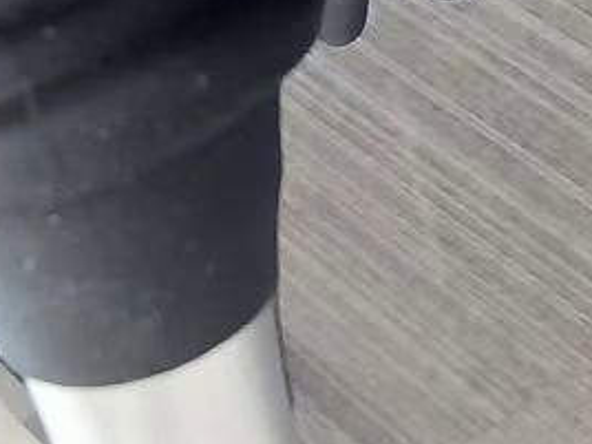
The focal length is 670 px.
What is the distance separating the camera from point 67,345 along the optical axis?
0.061 m

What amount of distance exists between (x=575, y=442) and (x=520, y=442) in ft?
0.205

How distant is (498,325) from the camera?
2.706ft

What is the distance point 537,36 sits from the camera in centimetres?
64.9

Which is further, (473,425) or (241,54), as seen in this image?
(473,425)

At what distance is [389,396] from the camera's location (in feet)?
3.151

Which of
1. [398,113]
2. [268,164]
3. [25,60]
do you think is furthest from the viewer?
[398,113]

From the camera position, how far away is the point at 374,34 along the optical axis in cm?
71.5

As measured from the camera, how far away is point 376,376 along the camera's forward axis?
0.955 m

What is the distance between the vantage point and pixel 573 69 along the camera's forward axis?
2.147ft

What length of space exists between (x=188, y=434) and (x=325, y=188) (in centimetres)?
77.9

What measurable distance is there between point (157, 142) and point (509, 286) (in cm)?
77.4

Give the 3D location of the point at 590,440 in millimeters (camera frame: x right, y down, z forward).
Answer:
(309, 235, 845)

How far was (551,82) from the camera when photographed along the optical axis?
2.194ft

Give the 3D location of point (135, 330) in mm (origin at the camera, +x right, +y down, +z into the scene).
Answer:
(-15, 10, 61)

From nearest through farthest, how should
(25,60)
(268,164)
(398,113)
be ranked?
1. (25,60)
2. (268,164)
3. (398,113)

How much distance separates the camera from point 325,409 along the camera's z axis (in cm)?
103.6

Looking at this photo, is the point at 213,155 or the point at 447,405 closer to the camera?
the point at 213,155

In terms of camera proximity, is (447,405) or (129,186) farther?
(447,405)

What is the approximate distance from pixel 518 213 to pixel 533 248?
4.1cm

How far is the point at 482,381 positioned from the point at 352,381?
0.177m

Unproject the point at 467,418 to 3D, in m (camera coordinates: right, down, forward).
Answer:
(0.201, 0.240, 0.919)

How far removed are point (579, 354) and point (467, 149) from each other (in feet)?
0.808
